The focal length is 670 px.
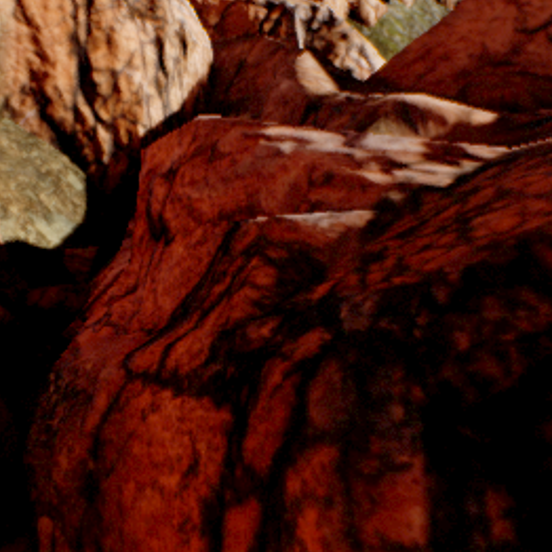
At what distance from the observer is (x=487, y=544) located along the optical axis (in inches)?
216

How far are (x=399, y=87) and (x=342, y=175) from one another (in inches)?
966

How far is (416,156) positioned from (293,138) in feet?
6.28

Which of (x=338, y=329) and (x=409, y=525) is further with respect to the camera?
(x=338, y=329)

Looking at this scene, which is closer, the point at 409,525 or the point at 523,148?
the point at 409,525

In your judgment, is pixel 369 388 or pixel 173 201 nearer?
pixel 369 388

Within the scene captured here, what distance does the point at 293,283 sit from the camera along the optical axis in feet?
27.3

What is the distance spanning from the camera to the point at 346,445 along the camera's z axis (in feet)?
19.0

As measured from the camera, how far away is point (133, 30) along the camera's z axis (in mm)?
26730

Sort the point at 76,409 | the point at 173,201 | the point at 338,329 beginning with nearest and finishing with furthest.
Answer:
1. the point at 338,329
2. the point at 76,409
3. the point at 173,201

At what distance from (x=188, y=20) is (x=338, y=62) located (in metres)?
8.54

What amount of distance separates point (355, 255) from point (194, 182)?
4075 millimetres

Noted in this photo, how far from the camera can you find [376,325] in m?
6.60

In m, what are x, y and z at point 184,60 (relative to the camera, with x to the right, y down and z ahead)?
(-4.01, -8.97, 29.23)

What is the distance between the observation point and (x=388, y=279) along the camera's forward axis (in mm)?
7281

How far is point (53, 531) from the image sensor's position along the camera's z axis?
33.1 ft

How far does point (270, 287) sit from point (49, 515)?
5.52 m

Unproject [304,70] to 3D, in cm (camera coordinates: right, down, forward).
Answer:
(92, -769, 2697)

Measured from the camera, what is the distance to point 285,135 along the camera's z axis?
1087cm

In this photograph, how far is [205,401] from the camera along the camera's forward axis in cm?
798

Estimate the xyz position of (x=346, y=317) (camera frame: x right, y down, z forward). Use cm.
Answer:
(69, 44, 698)

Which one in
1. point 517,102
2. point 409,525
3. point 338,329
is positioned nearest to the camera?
point 409,525

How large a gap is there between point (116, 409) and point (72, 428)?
133 cm
